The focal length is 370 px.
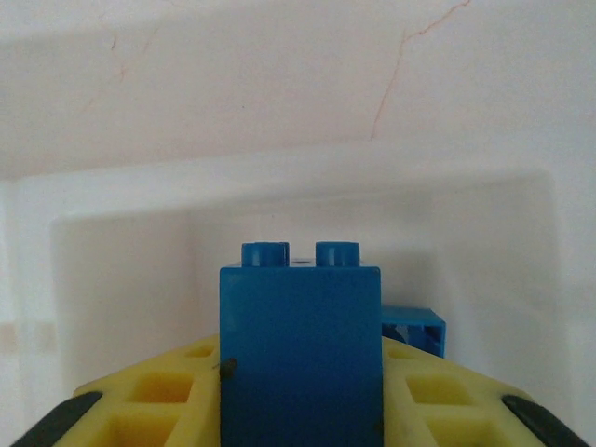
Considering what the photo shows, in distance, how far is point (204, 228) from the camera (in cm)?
15.2

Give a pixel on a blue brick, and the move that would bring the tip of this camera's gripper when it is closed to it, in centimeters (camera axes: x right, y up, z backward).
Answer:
[300,345], offset (-0.1, 1.0, 2.3)

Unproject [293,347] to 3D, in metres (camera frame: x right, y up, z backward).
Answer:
(0.000, -0.024, -0.071)

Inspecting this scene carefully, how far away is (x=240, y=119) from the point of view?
15.3 centimetres

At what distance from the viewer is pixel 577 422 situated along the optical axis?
0.074 metres

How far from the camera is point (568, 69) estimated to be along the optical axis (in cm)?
14.2

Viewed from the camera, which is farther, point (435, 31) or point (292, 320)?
point (435, 31)

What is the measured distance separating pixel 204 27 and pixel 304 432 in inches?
6.11

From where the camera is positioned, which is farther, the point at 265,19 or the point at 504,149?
the point at 265,19

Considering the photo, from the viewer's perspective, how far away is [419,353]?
81 millimetres

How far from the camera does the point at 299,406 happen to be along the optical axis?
71mm

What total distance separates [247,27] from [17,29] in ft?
0.344

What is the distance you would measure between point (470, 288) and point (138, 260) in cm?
13.7

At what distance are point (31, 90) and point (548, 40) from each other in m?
0.219

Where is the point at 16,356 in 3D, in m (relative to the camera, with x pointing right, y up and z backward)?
(-0.060, -0.029, -0.078)

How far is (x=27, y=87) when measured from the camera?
162mm

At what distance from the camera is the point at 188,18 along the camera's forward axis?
155 millimetres
